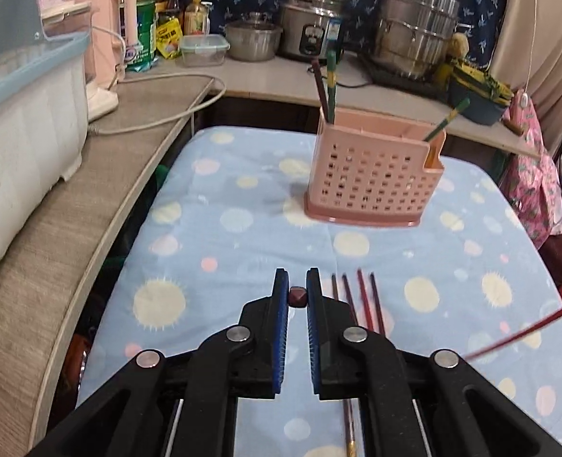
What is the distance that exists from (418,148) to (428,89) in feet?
2.192

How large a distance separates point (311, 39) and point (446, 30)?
444 millimetres

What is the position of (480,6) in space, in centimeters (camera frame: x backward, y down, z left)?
(-74.9, -90.6, -83.0)

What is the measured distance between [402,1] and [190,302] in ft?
3.046

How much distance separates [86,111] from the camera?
30.7 centimetres

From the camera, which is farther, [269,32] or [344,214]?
[269,32]

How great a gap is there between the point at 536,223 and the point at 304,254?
108.2cm

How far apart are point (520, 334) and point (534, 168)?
0.884m

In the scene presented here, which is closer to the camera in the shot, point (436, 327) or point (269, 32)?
point (436, 327)

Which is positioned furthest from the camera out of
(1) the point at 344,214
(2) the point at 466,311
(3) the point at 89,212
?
(1) the point at 344,214

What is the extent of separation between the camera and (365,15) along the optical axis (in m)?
0.943

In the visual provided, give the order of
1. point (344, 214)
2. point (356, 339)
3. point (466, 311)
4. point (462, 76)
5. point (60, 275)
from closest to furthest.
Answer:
point (356, 339)
point (60, 275)
point (466, 311)
point (344, 214)
point (462, 76)

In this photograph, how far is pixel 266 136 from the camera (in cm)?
57.4

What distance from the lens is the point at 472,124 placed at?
75.1cm

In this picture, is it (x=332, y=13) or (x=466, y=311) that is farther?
(x=332, y=13)

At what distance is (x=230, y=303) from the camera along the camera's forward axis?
31.8 cm

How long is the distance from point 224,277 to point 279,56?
85.3 cm

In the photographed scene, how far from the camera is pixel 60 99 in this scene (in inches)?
9.38

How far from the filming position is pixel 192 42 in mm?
727

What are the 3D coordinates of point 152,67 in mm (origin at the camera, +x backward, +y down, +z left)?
(-715, -459, 386)

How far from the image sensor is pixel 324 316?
8.9 centimetres

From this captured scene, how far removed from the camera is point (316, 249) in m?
0.383

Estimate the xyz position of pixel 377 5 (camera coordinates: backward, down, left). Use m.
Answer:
(-0.710, -0.712, -0.305)
